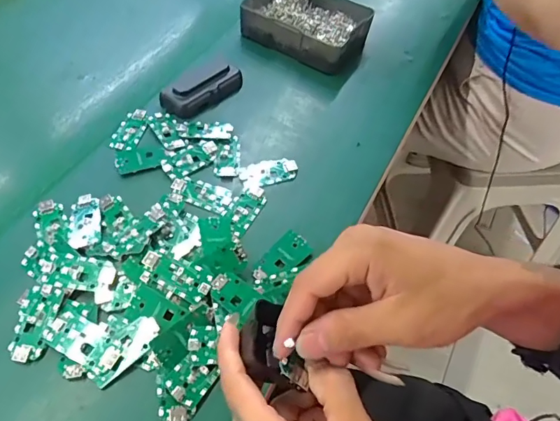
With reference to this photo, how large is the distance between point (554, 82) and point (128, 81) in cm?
62.8

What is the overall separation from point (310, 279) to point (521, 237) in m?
1.351

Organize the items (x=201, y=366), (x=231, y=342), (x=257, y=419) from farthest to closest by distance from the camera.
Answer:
(x=201, y=366)
(x=231, y=342)
(x=257, y=419)

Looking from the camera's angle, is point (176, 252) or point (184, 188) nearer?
point (176, 252)

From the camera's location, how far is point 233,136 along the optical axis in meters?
0.516

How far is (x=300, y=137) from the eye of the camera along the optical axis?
527 millimetres

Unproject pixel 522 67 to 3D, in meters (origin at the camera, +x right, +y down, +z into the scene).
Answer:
(0.374, -0.221, 0.705)

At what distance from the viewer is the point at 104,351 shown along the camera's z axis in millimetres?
356

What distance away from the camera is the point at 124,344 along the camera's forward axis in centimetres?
36.4

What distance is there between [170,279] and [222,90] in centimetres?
26.8

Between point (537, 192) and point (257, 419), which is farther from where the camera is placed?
point (537, 192)

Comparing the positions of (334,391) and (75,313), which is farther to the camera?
(75,313)

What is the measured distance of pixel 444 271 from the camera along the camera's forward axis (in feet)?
0.797

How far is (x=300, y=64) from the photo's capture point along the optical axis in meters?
0.609

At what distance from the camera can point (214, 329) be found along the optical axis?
0.373m

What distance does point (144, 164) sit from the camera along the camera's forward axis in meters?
0.481

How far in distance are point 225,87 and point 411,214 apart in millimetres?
959

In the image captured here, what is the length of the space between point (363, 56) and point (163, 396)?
52.5cm

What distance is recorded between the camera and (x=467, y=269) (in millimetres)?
248

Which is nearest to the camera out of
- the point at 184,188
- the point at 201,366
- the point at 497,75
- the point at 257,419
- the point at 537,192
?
the point at 257,419

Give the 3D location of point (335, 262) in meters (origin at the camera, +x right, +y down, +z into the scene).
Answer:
(0.030, 0.028, 0.244)

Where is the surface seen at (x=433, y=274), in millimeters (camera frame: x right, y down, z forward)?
(82, 34, 241)
